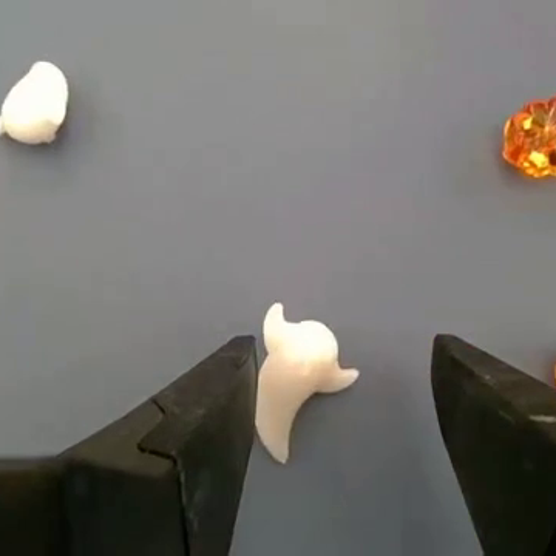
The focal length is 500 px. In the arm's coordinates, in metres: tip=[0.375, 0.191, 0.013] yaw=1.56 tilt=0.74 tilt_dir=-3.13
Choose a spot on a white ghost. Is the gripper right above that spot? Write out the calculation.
White ghost: at (294, 379)
Where the gripper would land: (340, 371)
Gap right in the image: about -0.011 m
Gap up in the image: about -0.002 m
Image right, in the arm's axes = (cos(yaw), sin(yaw)) = (cos(1.56), sin(1.56)) = (0.011, 1.000)
Image up, in the arm's axes = (-sin(yaw), cos(yaw)) = (-1.000, 0.011)
Move = gap right * image right + gap up * image up = -0.011 * (0.011, 1.000) + (-0.002) * (-1.000, 0.011) = (0.002, -0.011) m
New position = tip + move = (0.375, 0.191) + (0.002, -0.011) = (0.377, 0.180) m
Distance to move = sqrt(0.002^2 + (-0.011)^2) = 0.011 m
Lined up (within 0.02 m)? 0.011 < 0.02, so yes
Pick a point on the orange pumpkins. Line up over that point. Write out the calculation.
Orange pumpkins: at (552, 136)
Where the gripper would land: (340, 371)
Gap right in the image: about 0.059 m
Gap up in the image: about 0.064 m
Image right, in the arm's axes = (cos(yaw), sin(yaw)) = (cos(1.56), sin(1.56)) = (0.011, 1.000)
Image up, in the arm's axes = (-sin(yaw), cos(yaw)) = (-1.000, 0.011)
Move = gap right * image right + gap up * image up = 0.059 * (0.011, 1.000) + 0.064 * (-1.000, 0.011) = (-0.063, 0.060) m
New position = tip + move = (0.375, 0.191) + (-0.063, 0.060) = (0.312, 0.251) m
Distance to move = sqrt((-0.063)^2 + 0.060^2) = 0.087 m
Already lined up (within 0.02 m)? 0.087 >= 0.02, so no
